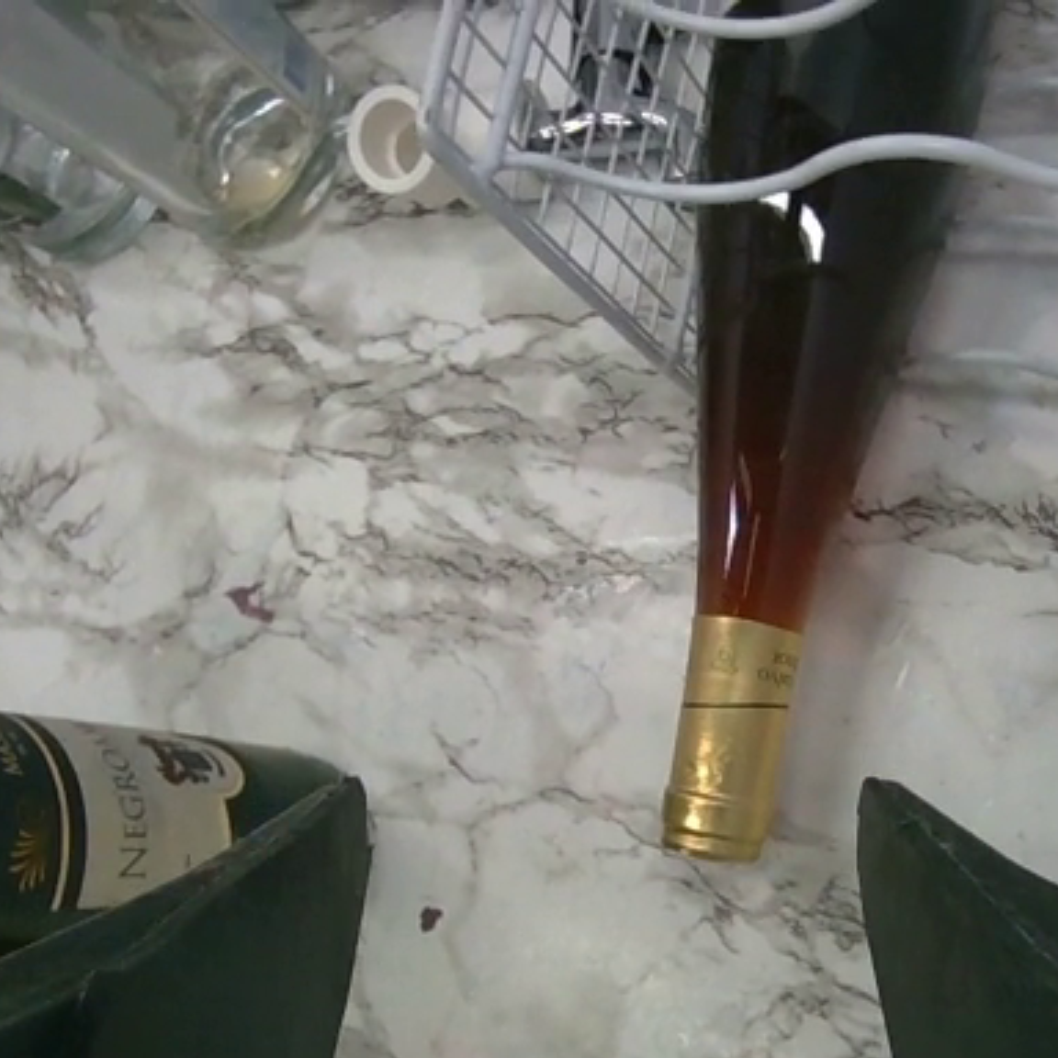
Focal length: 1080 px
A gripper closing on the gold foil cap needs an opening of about 0.027 m.
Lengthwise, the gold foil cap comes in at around 0.062 m.
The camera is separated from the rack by 0.390 m.
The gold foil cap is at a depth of 0.279 m.
